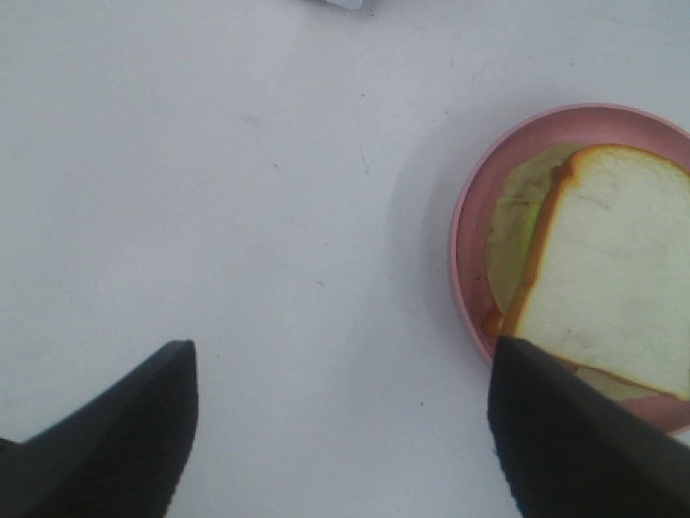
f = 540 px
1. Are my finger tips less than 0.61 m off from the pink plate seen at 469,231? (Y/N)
Y
